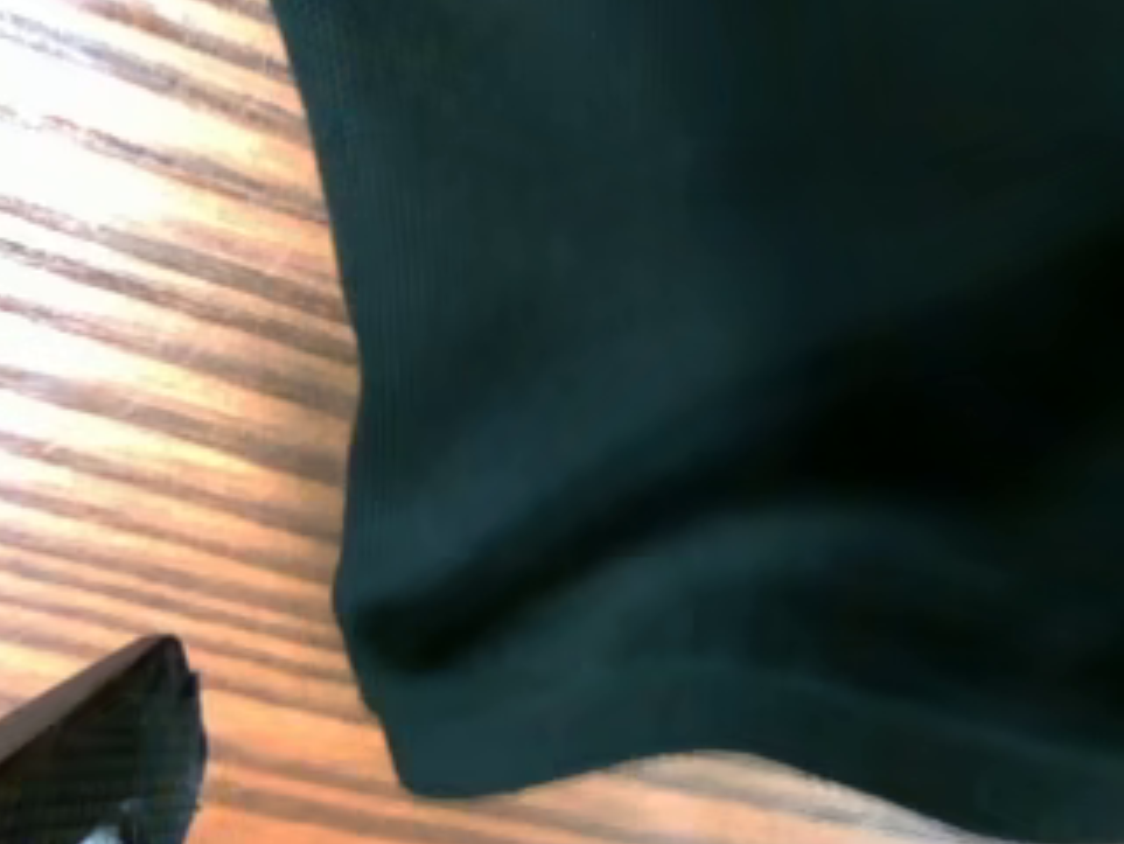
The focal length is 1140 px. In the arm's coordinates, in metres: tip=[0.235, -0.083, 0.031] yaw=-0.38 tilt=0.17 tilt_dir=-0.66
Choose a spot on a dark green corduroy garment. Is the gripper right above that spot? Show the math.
Dark green corduroy garment: pixel (1062, 82)
Spot straight below the gripper: (627, 413)
Offset right in the picture ≈ 0.049 m
Offset up in the picture ≈ 0.037 m
Picture right, in the arm's axes = (cos(yaw), sin(yaw)) = (cos(-0.38), sin(-0.38)) = (0.929, -0.371)
Picture up, in the arm's axes = (-sin(yaw), cos(yaw)) = (0.371, 0.929)
Move = offset right × picture right + offset up × picture up = 0.049 × (0.929, -0.371) + 0.037 × (0.371, 0.929) = (0.059, 0.016) m
New position = tip + move = (0.235, -0.083) + (0.059, 0.016) = (0.294, -0.067) m
Length of the move = √(0.059² + 0.016²) = 0.061 m
Lined up (within 0.02 m)? 0.061 ≥ 0.02, so no
